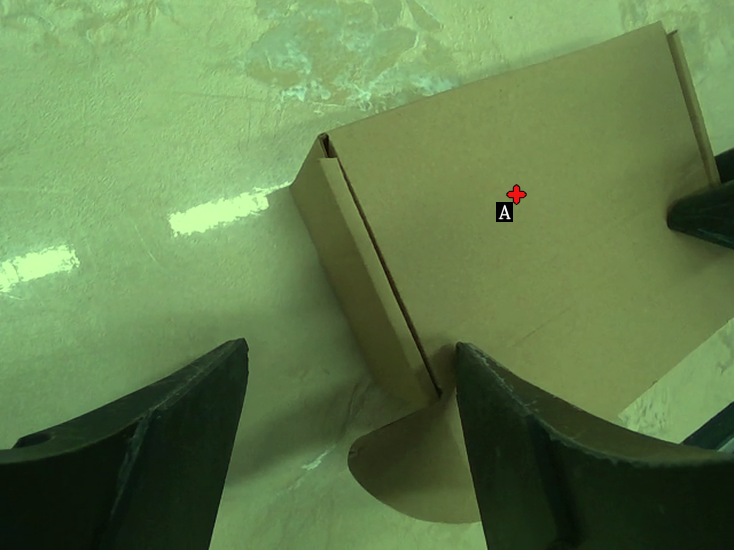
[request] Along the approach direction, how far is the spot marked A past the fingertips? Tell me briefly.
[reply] That'd be 51mm.
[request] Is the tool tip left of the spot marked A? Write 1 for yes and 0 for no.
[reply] 1
